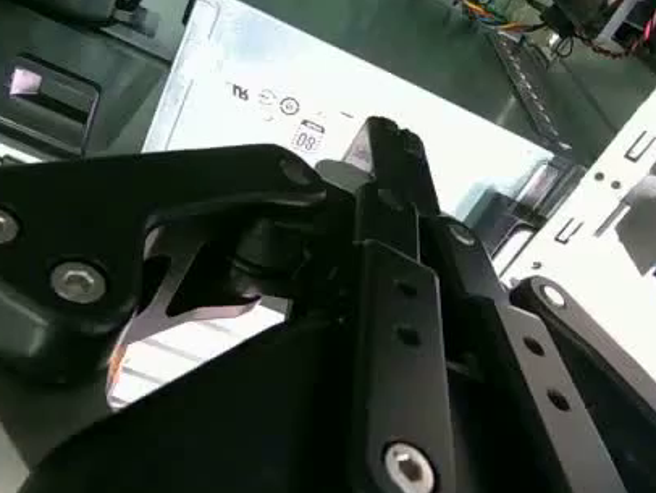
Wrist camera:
Distance of the point at (648, 62) from the lens? -> 20.0 cm
how far between the point at (317, 231) and the point at (648, 62) -> 14.7 cm
Need to know the nearer one: the point at (41, 369) or the point at (639, 453). -> The point at (41, 369)
